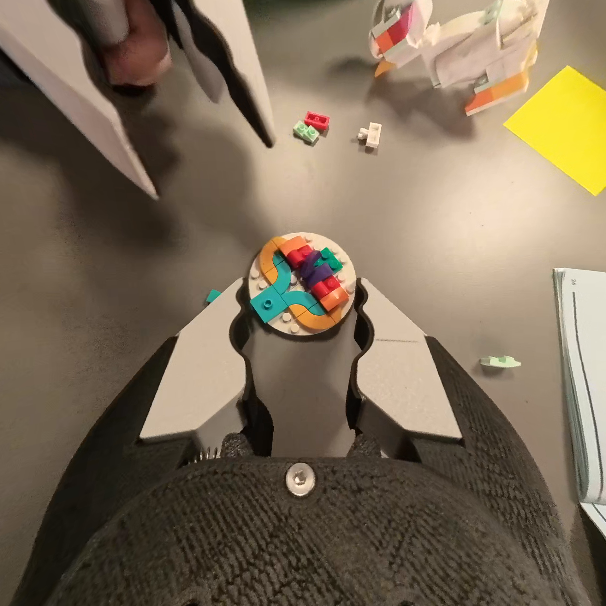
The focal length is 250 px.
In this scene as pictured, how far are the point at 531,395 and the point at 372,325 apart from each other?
11.9 cm

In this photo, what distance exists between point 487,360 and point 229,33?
0.633 feet

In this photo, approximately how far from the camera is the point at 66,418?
0.453ft

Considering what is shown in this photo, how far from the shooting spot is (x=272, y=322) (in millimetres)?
144

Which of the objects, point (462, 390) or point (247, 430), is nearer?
point (462, 390)

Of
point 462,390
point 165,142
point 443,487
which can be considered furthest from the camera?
point 165,142

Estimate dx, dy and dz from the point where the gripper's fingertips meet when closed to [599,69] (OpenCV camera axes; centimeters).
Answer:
(22.1, -16.0, 3.6)

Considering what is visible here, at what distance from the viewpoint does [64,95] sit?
0.288ft

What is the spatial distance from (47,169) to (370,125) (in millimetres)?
218

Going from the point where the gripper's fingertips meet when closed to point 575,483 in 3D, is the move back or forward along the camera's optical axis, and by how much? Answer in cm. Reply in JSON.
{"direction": "back", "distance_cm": 2.0}

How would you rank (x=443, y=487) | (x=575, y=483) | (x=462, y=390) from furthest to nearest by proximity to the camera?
(x=575, y=483), (x=462, y=390), (x=443, y=487)

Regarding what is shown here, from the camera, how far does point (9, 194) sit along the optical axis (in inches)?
6.50

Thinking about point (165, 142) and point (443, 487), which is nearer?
point (443, 487)

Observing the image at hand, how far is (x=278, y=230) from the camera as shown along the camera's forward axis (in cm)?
16.2

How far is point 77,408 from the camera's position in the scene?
13.9 cm

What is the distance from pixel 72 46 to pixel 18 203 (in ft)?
0.442

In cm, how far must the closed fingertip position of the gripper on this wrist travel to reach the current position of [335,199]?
6.0

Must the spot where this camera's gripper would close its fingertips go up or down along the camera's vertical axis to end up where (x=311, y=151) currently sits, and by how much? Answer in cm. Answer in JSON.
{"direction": "up", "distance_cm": 9.0}

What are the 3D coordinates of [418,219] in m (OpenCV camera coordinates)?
(0.075, -0.054, 0.164)

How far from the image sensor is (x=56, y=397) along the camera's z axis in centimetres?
14.0

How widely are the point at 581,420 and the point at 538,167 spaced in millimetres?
159

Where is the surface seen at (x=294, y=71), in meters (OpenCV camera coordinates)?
(-0.006, -0.171, 0.188)

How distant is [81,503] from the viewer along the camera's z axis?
0.165ft

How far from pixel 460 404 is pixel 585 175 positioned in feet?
0.697

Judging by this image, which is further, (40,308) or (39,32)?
(40,308)

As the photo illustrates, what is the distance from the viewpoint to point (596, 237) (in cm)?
16.2

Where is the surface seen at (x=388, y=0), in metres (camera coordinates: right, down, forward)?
(0.049, -0.176, 0.148)
